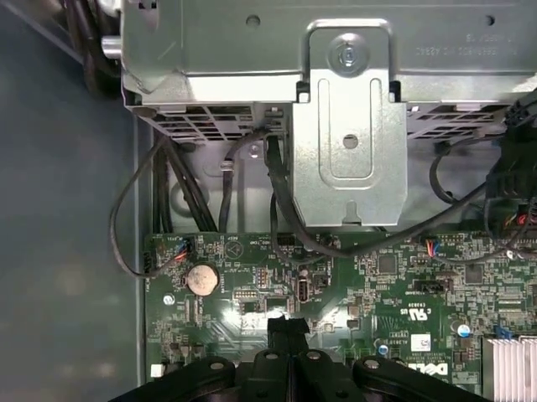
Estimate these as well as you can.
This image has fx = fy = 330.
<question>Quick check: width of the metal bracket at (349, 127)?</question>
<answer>0.048 m</answer>
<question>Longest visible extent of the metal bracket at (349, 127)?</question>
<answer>0.086 m</answer>
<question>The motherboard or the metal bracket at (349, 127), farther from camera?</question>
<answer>The motherboard</answer>
